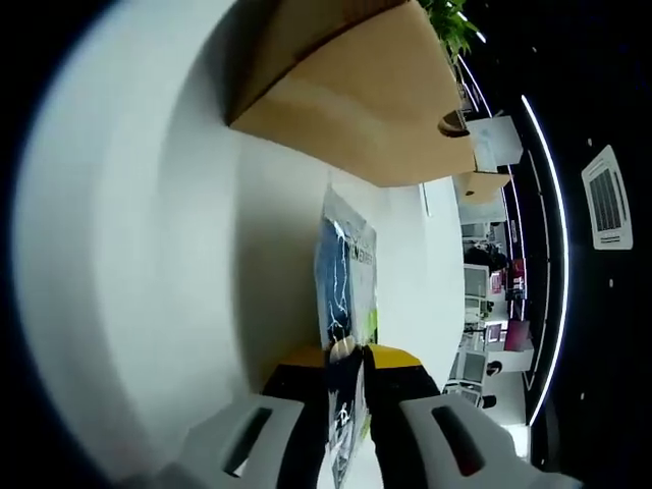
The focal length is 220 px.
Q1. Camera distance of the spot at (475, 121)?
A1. 3755 mm

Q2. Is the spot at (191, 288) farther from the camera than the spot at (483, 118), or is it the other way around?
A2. The spot at (483, 118)

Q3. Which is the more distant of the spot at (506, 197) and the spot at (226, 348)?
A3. The spot at (506, 197)

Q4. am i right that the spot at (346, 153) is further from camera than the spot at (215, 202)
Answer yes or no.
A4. Yes

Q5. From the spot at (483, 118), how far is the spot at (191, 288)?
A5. 6011 mm

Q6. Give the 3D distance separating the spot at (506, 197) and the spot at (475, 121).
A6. 2019 mm

